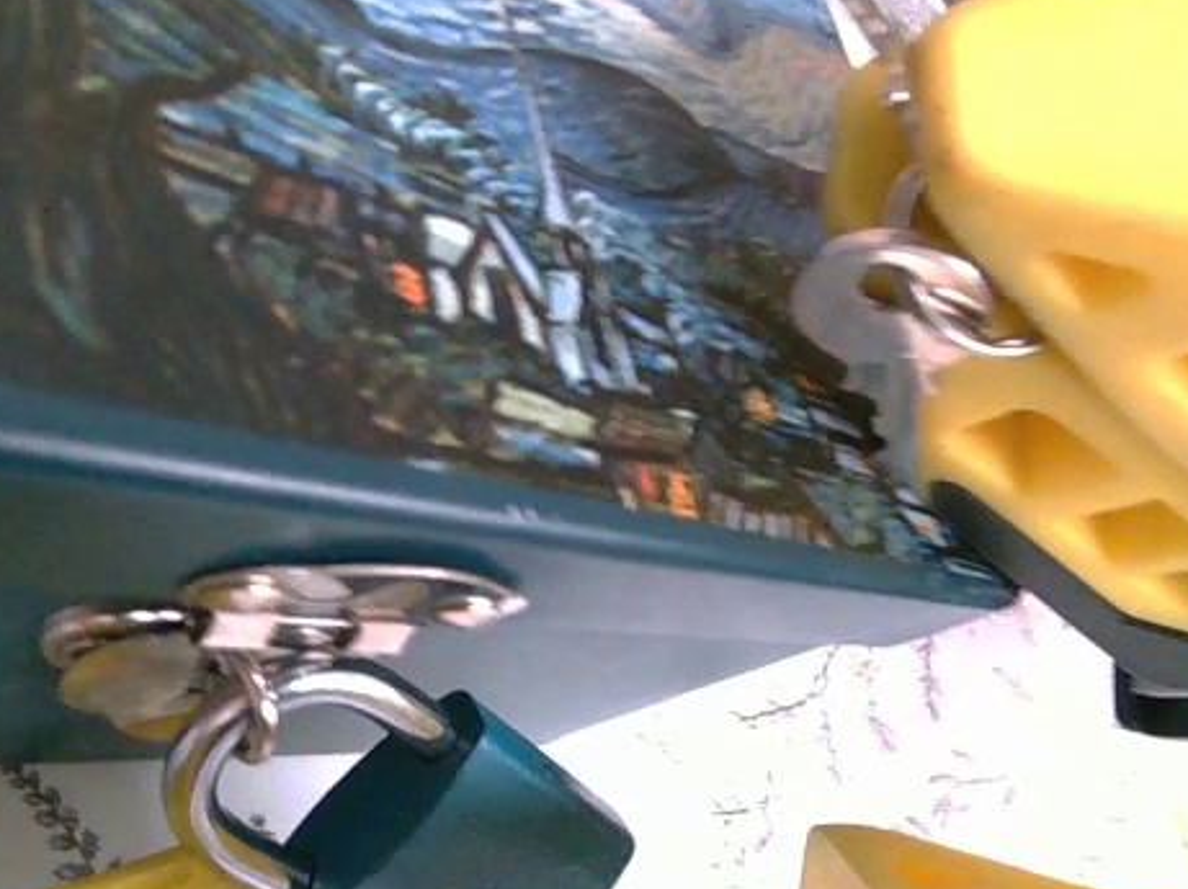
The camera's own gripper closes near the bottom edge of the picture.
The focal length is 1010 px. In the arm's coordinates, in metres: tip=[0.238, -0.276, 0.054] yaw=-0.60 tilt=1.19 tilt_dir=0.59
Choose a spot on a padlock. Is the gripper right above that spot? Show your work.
Padlock: pixel (457, 856)
Going straight down, the gripper lands at: (546, 871)
Error right in the picture: about -0.014 m
Error up in the picture: about -0.001 m
Picture right, in the arm's axes = (cos(yaw), sin(yaw)) = (cos(-0.60), sin(-0.60)) = (0.825, -0.565)
Picture up, in the arm's axes = (-sin(yaw), cos(yaw)) = (0.565, 0.825)
Move = error right * picture right + error up * picture up = -0.014 * (0.825, -0.565) + (-0.001) * (0.565, 0.825) = (-0.012, 0.007) m
Target = tip + move = (0.238, -0.276) + (-0.012, 0.007) = (0.226, -0.269) m
Distance to move = sqrt((-0.012)^2 + 0.007^2) = 0.014 m
Lined up (within 0.02 m)? 0.014 < 0.02, so yes
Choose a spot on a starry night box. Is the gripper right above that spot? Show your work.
Starry night box: pixel (161, 233)
Going straight down, the gripper lands at: (546, 871)
Error right in the picture: about -0.058 m
Error up in the picture: about 0.015 m
Picture right, in the arm's axes = (cos(yaw), sin(yaw)) = (cos(-0.60), sin(-0.60)) = (0.825, -0.565)
Picture up, in the arm's axes = (-sin(yaw), cos(yaw)) = (0.565, 0.825)
Move = error right * picture right + error up * picture up = -0.058 * (0.825, -0.565) + 0.015 * (0.565, 0.825) = (-0.039, 0.045) m
Target = tip + move = (0.238, -0.276) + (-0.039, 0.045) = (0.199, -0.231) m
Distance to move = sqrt((-0.039)^2 + 0.045^2) = 0.060 m
Lined up (within 0.02 m)? 0.060 >= 0.02, so no
